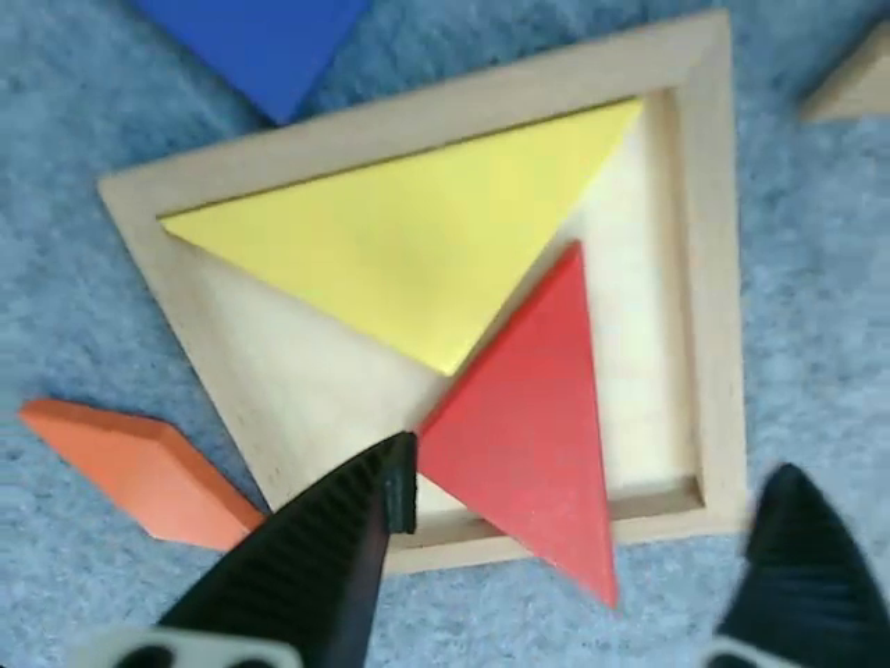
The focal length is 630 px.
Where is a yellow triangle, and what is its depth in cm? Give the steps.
Location: (416, 251)
Edge pixels: (400, 157), (453, 372)
Size in pixels = √((453 − 400)² + (372 − 157)²) = 221 px
Actual size ≈ 4.8 cm
Distance = focal length × actual size / size in pixels = 630 × 4.8 / 221 = 13.7 cm
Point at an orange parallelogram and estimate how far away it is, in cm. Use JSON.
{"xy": [132, 466], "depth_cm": 16.7}
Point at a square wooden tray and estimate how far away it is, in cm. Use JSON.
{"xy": [707, 280], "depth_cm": 12.6}
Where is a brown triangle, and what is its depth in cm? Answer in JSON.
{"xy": [857, 78], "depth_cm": 10.7}
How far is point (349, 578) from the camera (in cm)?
8.8
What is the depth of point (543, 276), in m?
0.134
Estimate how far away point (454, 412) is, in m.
0.148
